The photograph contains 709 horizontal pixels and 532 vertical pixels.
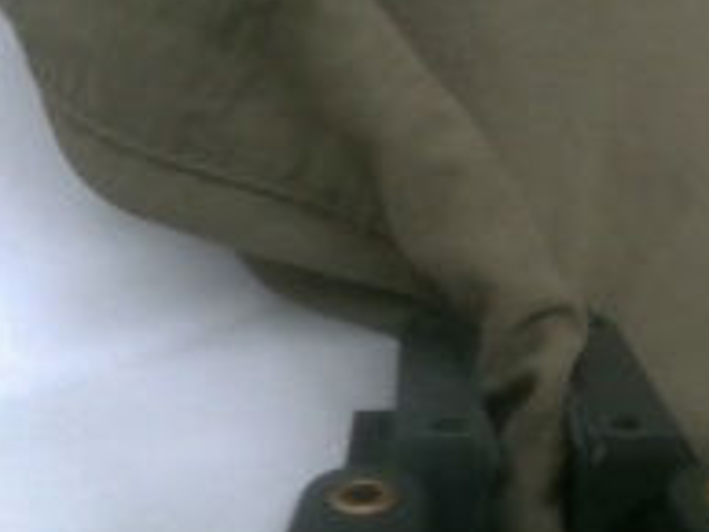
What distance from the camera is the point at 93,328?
12.7 cm

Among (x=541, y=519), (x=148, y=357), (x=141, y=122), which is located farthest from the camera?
(x=148, y=357)

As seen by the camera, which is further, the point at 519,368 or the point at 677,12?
the point at 677,12

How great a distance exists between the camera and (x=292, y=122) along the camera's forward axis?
98 millimetres

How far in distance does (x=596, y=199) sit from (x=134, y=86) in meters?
0.07

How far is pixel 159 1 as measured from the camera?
0.317 ft

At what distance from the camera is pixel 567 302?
3.55 inches

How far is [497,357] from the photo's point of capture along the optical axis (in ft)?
0.29

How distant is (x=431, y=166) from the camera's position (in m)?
0.09

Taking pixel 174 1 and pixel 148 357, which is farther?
pixel 148 357

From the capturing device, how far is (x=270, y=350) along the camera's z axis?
11.4 centimetres

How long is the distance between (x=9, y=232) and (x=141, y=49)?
0.05 meters

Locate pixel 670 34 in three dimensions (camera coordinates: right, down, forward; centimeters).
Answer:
(5.4, -3.9, 13.3)

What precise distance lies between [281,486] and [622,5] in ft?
0.32

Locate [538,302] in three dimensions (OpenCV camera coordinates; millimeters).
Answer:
(21, 4, 89)

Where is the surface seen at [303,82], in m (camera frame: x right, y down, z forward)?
(-0.006, -0.022, 0.097)

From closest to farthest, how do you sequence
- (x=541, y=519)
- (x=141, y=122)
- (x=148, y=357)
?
(x=541, y=519), (x=141, y=122), (x=148, y=357)

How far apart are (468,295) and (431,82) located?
2.6cm

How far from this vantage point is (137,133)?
102mm

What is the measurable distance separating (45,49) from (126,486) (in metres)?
0.06

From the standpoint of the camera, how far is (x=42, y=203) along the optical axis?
0.13m

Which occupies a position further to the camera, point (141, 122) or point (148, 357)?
point (148, 357)

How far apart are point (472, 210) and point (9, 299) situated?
7.5 centimetres
